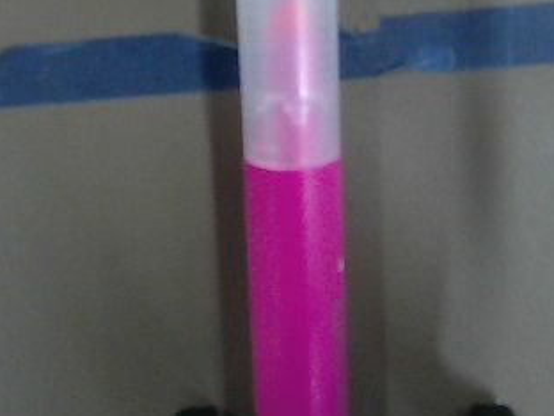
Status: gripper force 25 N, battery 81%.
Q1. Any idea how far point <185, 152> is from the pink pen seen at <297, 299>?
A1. 31 mm

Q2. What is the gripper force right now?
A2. 25 N

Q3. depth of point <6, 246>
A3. 142 mm

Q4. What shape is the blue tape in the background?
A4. It is a long, narrow strip.

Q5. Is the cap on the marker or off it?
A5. The cap is on the marker.

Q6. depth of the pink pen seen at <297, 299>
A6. 133 mm

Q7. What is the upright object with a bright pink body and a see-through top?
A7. A pink marker or highlighter.

